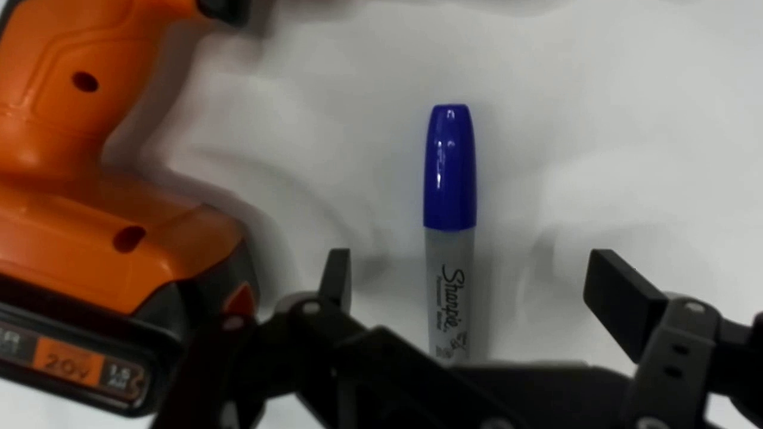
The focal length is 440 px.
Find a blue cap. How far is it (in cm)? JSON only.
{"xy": [451, 161], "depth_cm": 16.1}
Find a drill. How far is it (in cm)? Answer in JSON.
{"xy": [126, 260], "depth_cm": 13.2}
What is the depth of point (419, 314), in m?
0.200
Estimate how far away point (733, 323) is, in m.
0.117
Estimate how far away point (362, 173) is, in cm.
18.3
